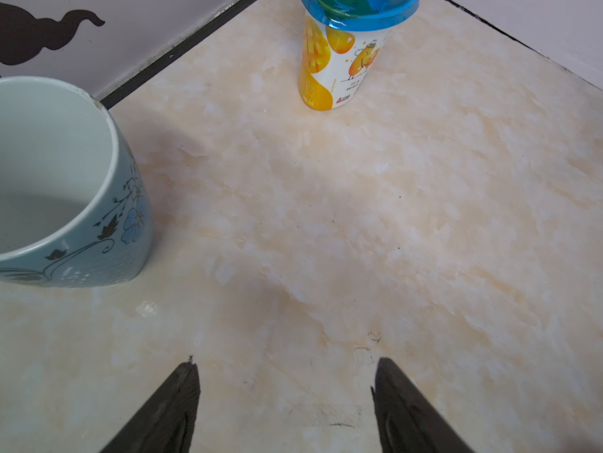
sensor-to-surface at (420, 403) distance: 8 centimetres.
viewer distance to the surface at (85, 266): 11 centimetres.
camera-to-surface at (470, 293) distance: 24 centimetres.
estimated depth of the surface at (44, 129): 13 centimetres.
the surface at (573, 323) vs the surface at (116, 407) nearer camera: The surface at (116, 407).
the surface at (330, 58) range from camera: 22 centimetres.
